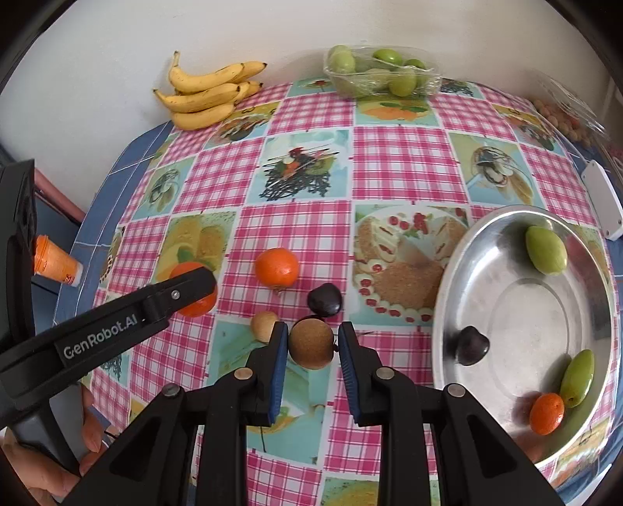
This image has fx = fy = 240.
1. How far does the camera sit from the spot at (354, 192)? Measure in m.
about 0.229 meters
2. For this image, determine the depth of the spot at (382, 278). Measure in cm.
about 19.2 centimeters
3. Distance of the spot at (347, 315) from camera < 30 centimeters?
yes
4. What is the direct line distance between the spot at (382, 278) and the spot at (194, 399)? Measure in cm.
about 16.4 centimeters
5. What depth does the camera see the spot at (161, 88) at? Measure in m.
about 0.369 meters
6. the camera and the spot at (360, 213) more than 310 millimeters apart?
no
